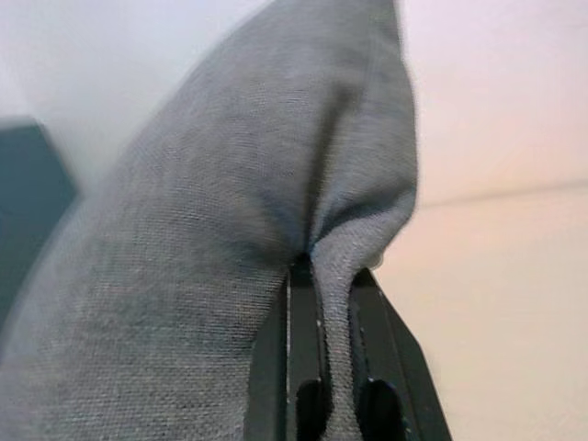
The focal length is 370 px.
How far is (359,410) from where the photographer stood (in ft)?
0.226

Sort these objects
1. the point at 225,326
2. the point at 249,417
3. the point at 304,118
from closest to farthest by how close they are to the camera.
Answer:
1. the point at 249,417
2. the point at 225,326
3. the point at 304,118

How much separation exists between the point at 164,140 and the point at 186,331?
0.055 m

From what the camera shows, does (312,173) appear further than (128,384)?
Yes

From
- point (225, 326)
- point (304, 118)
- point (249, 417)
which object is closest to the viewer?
point (249, 417)

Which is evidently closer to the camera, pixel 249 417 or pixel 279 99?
pixel 249 417

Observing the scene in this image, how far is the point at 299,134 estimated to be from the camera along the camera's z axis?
0.366 ft

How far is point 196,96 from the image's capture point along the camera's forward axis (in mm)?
119

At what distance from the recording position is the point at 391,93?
130 mm

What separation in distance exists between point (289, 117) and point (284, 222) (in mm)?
33

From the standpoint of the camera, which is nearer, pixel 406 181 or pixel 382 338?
pixel 382 338

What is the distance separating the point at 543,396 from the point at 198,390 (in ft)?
1.082

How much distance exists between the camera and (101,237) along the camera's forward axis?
94 millimetres

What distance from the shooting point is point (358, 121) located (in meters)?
0.120

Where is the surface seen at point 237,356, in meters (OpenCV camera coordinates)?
(-0.013, 0.031, 0.083)

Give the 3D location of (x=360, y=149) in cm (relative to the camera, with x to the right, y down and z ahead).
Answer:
(2.0, -2.0, 11.3)

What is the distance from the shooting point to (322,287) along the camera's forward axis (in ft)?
0.293

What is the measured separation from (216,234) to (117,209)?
2.7 centimetres

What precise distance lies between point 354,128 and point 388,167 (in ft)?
0.058

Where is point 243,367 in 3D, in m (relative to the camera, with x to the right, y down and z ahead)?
(-0.011, 0.033, 0.082)

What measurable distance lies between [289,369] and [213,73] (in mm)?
98

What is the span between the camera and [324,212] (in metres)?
0.105

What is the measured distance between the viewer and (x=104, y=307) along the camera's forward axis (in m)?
0.084
